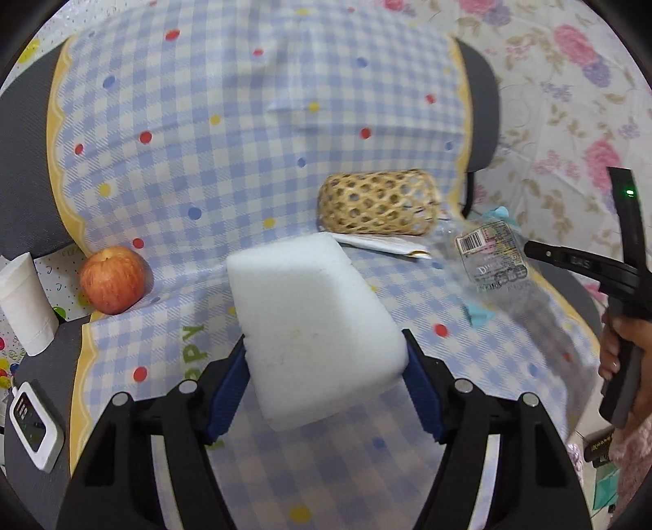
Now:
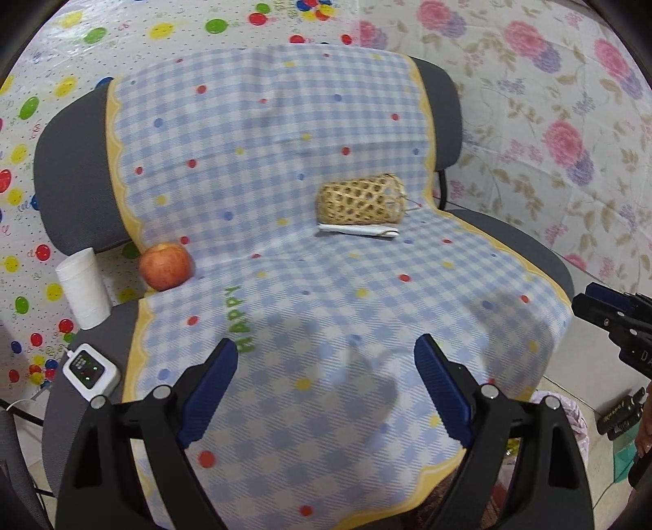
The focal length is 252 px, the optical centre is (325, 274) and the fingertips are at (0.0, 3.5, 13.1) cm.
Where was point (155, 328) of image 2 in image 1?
[97, 376]
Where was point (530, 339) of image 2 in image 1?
[570, 412]
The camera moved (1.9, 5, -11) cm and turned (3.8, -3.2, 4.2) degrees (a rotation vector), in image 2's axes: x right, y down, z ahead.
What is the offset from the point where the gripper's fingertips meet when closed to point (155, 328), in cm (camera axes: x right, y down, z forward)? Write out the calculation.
Same point in image 1: (97, 376)
Lens distortion: too large to triangulate
Depth by eye ≈ 25.8 cm
Right of the camera ≈ -21.3 cm
Down from the camera ≈ 6.7 cm
From the fingertips = (right, down, depth) - fingertips = (-21.3, 6.7, 25.8) - (0.0, 3.5, 13.1) = (-21.3, 3.2, 12.7) cm
Would closing now pinch that exact spot? no
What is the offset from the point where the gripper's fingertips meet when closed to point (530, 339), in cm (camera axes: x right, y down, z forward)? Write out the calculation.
Same point in image 1: (570, 412)
Lens distortion: too large to triangulate
Depth by eye ≈ 21.3 cm
Right of the camera ≈ 23.8 cm
Down from the camera ≈ 7.5 cm
From the fingertips = (right, down, depth) - fingertips = (23.8, 7.5, 21.3) - (0.0, 3.5, 13.1) = (23.8, 4.0, 8.2) cm
Would closing now pinch that exact spot? no
